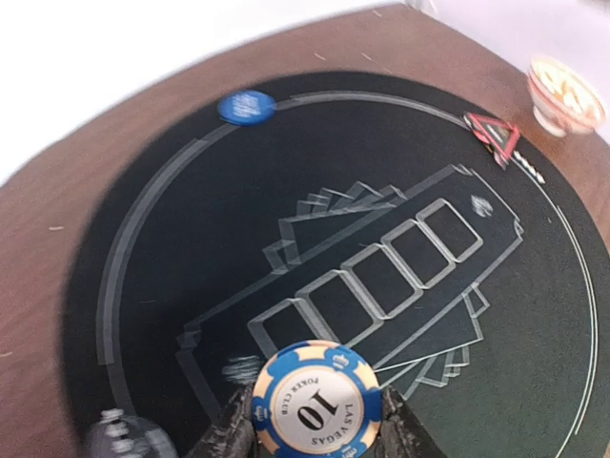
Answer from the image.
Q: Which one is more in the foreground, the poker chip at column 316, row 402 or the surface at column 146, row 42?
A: the poker chip at column 316, row 402
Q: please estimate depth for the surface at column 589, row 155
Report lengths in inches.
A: 11in
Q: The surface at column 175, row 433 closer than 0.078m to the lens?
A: no
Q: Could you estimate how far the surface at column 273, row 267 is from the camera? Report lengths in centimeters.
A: 21cm
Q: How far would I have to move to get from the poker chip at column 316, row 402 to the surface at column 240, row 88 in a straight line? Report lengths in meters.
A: 0.31m
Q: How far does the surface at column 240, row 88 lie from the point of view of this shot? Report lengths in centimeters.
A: 31cm
